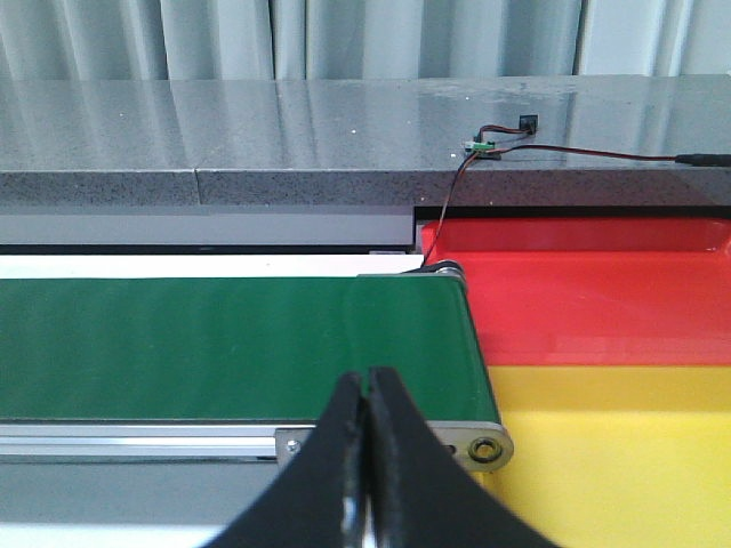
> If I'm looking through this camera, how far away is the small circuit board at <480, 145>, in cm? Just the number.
57.4
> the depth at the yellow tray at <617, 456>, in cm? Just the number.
33.7
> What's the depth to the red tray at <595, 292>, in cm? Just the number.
51.3
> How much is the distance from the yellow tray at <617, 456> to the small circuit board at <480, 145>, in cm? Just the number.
33.4
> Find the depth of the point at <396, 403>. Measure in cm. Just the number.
9.9
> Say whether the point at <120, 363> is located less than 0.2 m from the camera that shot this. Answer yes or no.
no
